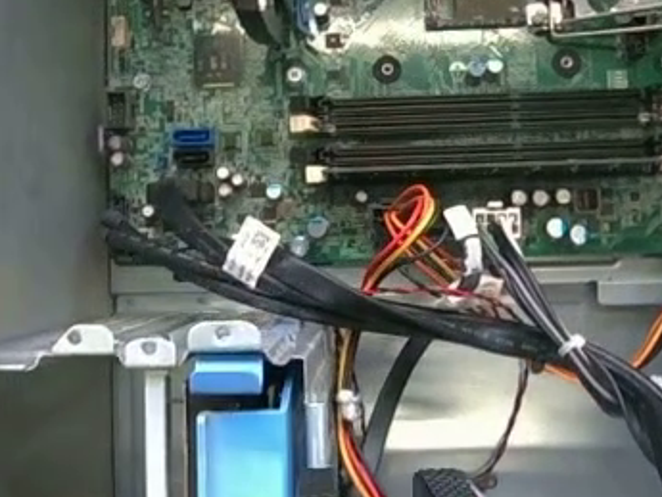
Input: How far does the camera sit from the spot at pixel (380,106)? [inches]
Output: Roughly 12.3 in.
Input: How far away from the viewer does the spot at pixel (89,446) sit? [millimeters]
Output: Roughly 310 mm.
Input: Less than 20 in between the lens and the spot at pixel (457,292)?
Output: Yes.
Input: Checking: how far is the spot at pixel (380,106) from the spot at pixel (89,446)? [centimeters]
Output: Roughly 18.2 cm.
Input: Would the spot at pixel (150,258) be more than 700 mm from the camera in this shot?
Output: No.
